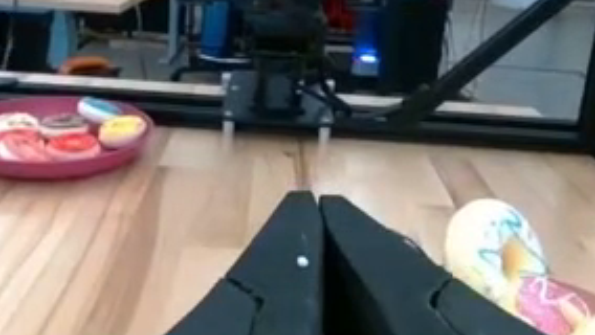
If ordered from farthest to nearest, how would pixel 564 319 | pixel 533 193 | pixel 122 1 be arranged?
pixel 122 1
pixel 533 193
pixel 564 319

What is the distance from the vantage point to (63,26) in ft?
7.809

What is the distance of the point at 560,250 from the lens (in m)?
0.563

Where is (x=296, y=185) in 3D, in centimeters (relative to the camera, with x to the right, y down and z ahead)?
(-0.2, 1.6, 64.1)

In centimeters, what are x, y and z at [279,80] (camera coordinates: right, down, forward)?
(-2.1, -9.9, 76.7)

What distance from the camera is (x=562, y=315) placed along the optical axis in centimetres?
36.3

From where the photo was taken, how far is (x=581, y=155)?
0.782 meters

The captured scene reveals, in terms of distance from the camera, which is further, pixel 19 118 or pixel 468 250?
pixel 19 118

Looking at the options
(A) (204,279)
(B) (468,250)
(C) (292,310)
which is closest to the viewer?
(C) (292,310)

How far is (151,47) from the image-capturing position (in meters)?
3.616

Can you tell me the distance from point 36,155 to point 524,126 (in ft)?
1.797

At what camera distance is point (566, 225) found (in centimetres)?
61.1

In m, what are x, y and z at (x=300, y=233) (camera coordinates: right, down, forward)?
(0.000, 0.008, 0.090)

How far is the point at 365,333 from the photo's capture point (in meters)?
0.077

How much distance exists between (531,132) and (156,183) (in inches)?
17.12

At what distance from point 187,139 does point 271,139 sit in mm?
92

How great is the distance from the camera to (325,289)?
0.090m

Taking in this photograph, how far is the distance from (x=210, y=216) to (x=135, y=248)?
79 mm

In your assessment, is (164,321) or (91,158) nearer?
(164,321)

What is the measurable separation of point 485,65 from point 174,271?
17.59 inches

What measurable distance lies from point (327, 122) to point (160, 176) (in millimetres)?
215

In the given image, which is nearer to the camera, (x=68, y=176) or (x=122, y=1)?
(x=68, y=176)

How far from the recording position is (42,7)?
2045 millimetres
